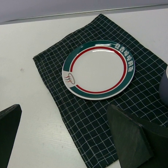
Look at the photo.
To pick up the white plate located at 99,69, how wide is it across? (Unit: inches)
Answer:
7.8
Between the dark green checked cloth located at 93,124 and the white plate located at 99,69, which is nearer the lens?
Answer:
dark green checked cloth
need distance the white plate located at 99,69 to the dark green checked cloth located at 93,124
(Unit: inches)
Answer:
6.2
